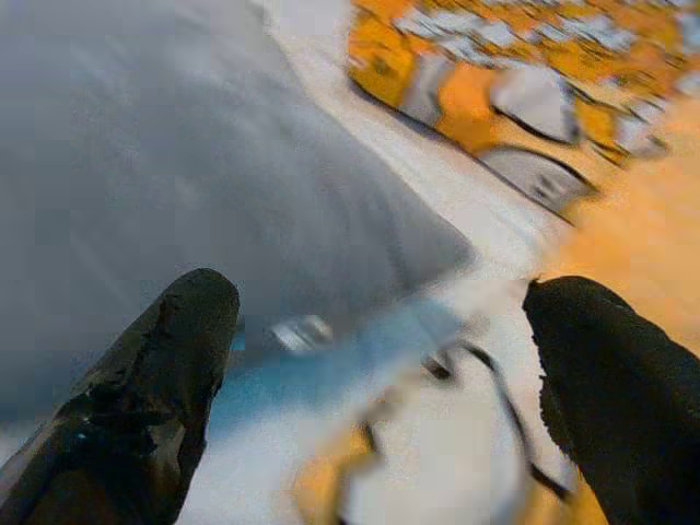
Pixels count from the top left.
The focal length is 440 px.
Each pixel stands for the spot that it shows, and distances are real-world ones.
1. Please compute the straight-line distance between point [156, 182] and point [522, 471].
213 mm
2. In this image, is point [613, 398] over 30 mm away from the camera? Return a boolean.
true
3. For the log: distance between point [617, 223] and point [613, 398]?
280 mm
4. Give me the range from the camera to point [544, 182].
375 mm
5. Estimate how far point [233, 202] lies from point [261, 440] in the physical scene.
131 mm
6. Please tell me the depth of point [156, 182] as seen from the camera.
179 mm
